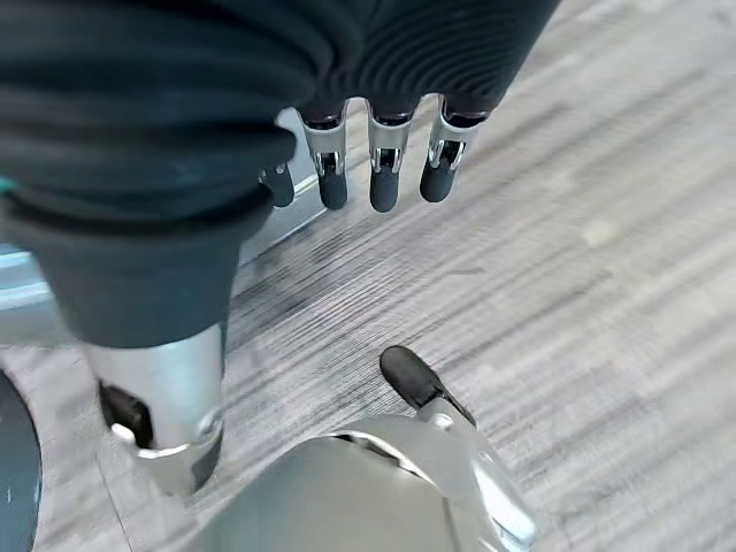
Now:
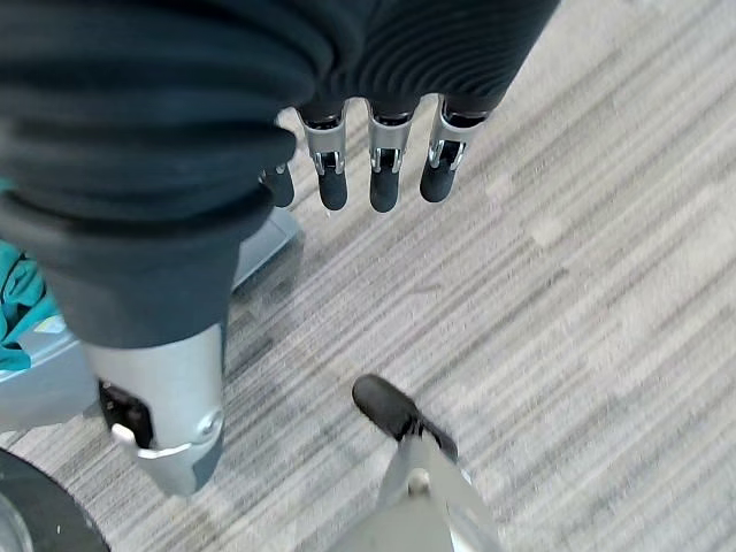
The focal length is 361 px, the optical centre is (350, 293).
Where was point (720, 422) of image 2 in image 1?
[733, 437]
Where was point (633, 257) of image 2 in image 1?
[676, 266]
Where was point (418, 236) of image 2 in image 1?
[467, 217]
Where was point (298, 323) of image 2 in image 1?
[334, 286]
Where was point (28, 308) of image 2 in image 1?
hidden
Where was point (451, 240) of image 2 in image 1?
[499, 225]
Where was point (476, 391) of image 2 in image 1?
[503, 375]
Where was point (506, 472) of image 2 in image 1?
[521, 452]
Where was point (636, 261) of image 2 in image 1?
[679, 271]
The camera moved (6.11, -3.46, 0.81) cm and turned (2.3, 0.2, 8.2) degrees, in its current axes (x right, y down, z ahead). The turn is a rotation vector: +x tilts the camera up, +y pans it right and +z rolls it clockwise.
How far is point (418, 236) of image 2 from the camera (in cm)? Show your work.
Same point in image 1: (467, 217)
Lens distortion: small
Corrected for the turn = (467, 217) rotated by (-2.3, -0.2, -8.2) degrees = (454, 216)
Disparity in x = 454 - 418 = 36 px
Pixels from centre = 454 - 350 = 104 px
Depth = (focal length * move right - pixels from centre * move ahead) / disparity = (361 * 6.11 - 104 * 0.81) / 36 = (2205.71 - 84.24) / 36 = 2121.47 / 36 = 58.9 cm
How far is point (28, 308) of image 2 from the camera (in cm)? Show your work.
Same point in image 1: hidden, so can't triangulate
Depth by eye ~ 33.9 cm
